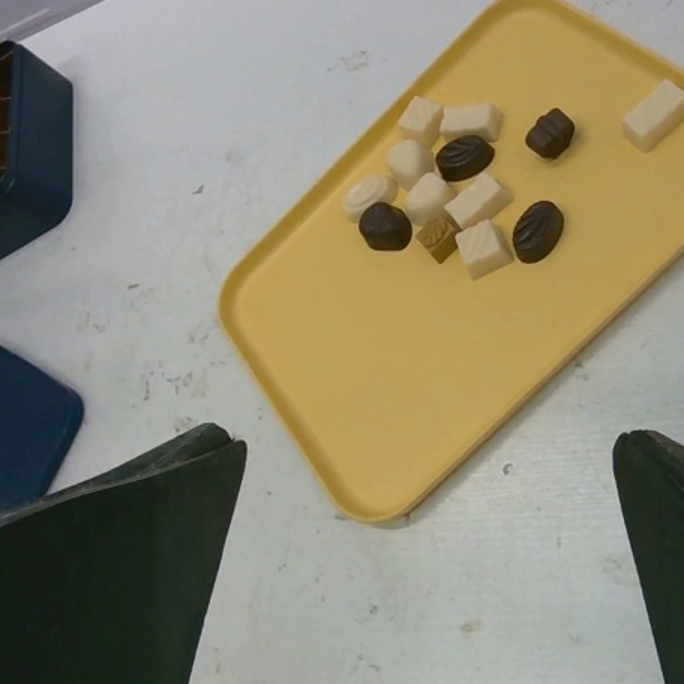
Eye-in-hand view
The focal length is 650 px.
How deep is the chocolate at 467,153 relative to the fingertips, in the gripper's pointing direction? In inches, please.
10.6 inches.

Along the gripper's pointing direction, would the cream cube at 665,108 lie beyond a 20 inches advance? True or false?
False.

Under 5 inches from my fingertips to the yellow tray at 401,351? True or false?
False.

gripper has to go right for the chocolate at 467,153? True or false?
True.

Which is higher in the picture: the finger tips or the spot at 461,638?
The finger tips.

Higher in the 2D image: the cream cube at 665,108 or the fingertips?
The cream cube at 665,108.

